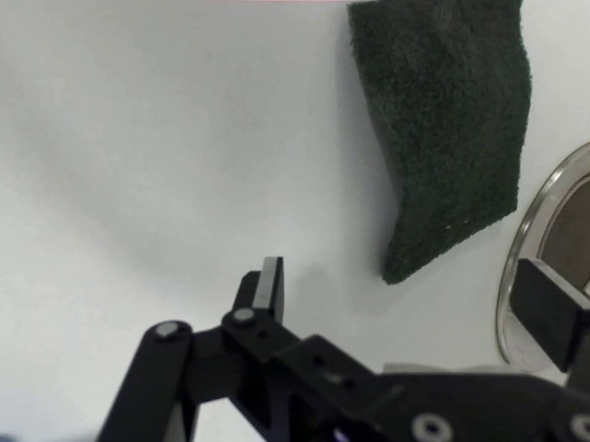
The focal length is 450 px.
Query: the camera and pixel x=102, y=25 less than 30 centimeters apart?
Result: Yes.
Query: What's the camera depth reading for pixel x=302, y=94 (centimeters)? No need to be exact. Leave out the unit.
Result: 20
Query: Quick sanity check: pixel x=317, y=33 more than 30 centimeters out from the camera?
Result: No.
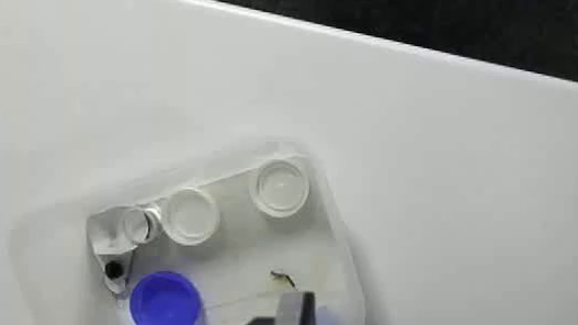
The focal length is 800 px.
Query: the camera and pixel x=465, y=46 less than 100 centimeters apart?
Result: No.
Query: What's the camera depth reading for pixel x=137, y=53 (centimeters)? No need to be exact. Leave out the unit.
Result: 45
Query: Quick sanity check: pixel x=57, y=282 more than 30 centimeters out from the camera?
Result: Yes.
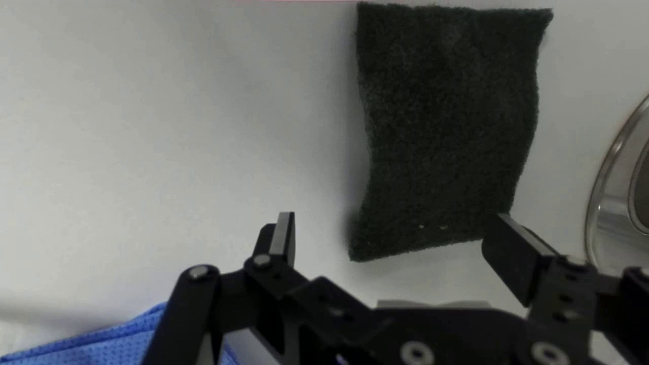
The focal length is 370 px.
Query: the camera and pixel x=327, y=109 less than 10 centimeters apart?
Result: No.
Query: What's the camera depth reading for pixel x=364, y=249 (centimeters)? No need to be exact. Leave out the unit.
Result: 23
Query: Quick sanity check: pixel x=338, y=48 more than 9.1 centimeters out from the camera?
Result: Yes.
